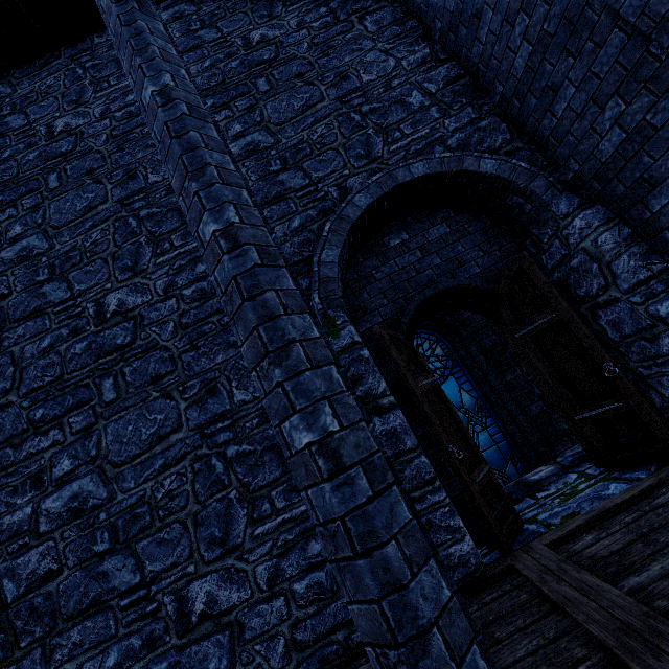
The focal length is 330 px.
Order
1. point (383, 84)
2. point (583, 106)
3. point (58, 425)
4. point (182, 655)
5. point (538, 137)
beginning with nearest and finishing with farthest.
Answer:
point (182, 655) → point (583, 106) → point (58, 425) → point (538, 137) → point (383, 84)

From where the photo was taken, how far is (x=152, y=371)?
12.9ft

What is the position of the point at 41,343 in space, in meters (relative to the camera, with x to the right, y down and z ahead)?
(-3.69, 0.11, 4.21)

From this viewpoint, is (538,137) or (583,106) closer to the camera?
(583,106)

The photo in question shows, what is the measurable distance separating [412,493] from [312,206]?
357 cm

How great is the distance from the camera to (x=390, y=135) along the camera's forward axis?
4.63m

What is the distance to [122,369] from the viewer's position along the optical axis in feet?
13.1

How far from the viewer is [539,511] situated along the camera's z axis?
3791 mm

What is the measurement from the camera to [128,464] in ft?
12.0

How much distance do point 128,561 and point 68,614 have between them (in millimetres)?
699

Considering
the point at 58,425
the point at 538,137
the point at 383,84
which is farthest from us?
the point at 383,84

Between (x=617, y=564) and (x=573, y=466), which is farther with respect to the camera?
(x=573, y=466)

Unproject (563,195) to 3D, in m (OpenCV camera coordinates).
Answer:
(2.74, -1.66, 4.00)

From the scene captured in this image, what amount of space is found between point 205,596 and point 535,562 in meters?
3.01

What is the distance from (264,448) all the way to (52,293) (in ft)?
11.7

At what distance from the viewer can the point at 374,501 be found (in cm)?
168

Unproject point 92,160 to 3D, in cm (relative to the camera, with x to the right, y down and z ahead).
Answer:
(-366, -263, 506)

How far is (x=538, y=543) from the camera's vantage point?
121 inches

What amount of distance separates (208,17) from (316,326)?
689 cm

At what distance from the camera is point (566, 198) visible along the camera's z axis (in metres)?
3.97

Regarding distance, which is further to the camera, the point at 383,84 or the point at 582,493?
the point at 383,84

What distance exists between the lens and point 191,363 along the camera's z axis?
392 cm

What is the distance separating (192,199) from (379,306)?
9.28 feet
